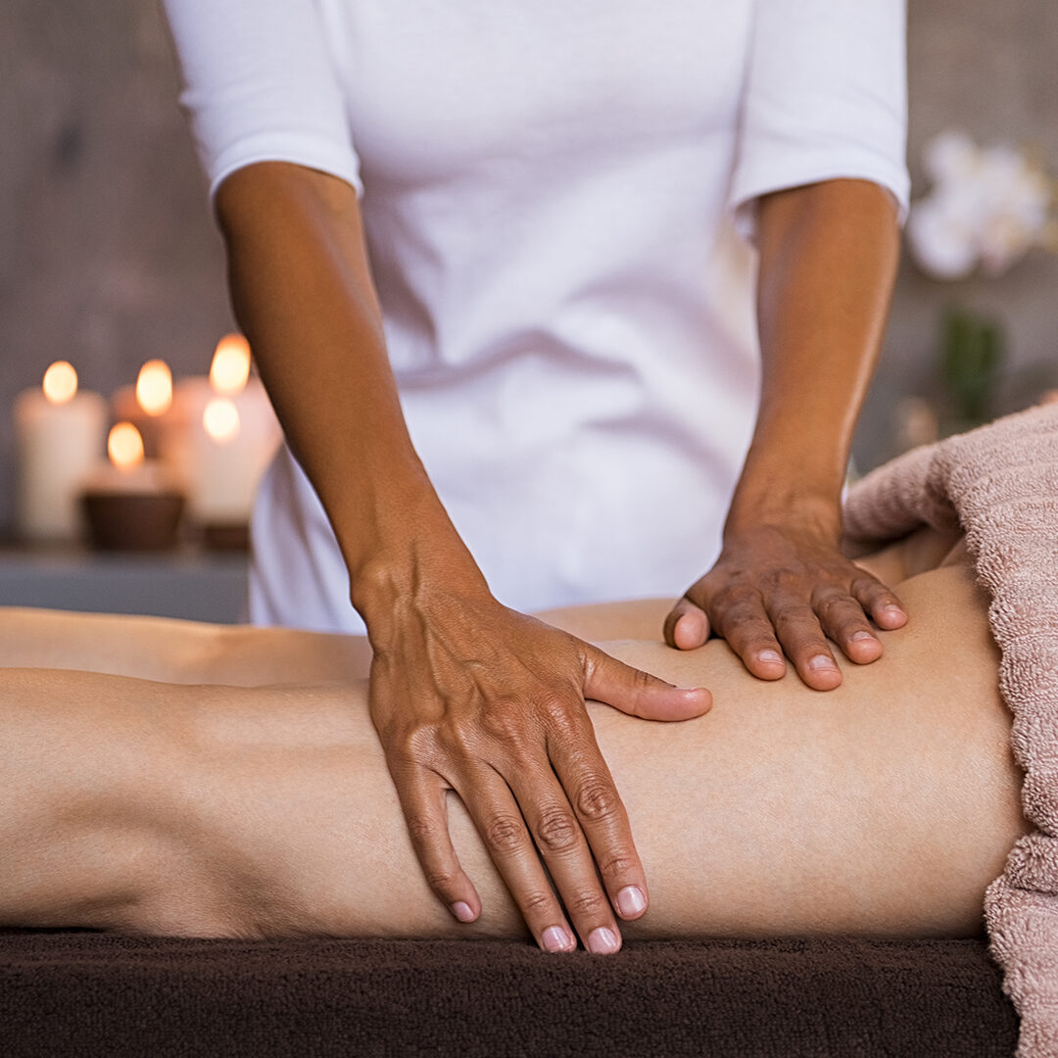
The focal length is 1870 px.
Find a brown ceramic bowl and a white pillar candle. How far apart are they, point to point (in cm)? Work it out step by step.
Brown ceramic bowl: at (132, 519), depth: about 130.0 cm
White pillar candle: at (55, 452), depth: about 138.2 cm
Gap in the image plane: about 9.0 cm
Depth gap = 138.2 - 130.0 = 8.2 cm
Total distance = sqrt(gap in the image plane^2 + depth gap^2) = sqrt(9.0^2 + 8.2^2) = 12.2 cm
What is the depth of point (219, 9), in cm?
82.3
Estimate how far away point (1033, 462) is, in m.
0.718
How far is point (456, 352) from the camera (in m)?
0.899
